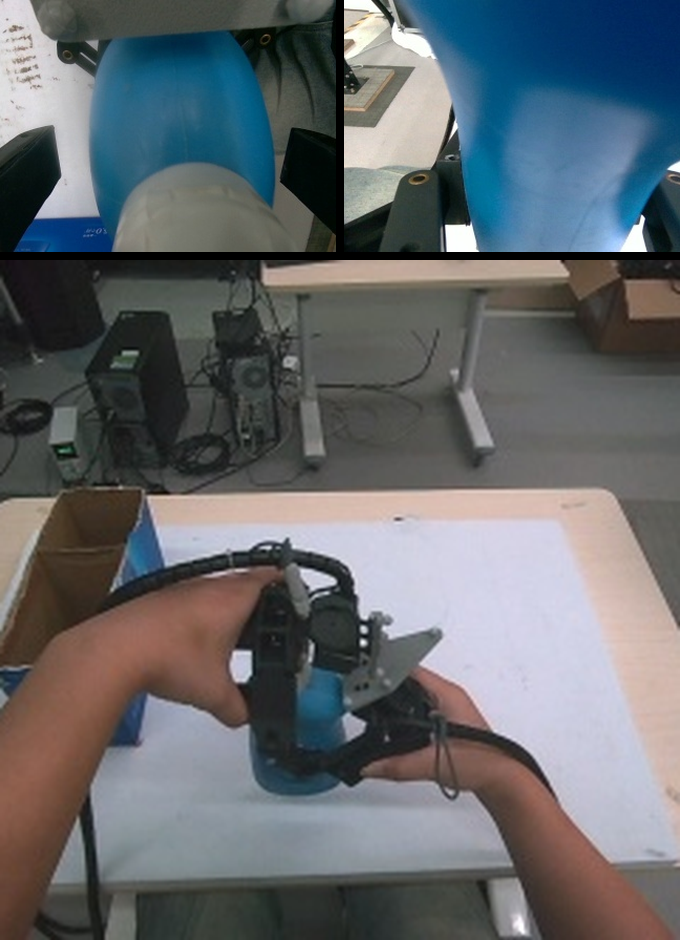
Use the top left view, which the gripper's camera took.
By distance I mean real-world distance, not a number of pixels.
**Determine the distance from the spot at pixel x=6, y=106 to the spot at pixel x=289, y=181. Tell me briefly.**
Looks like 300mm.

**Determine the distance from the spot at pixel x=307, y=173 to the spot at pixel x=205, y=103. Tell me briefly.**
That's roughly 61mm.

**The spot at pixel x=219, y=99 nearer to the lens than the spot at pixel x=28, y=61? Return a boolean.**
True

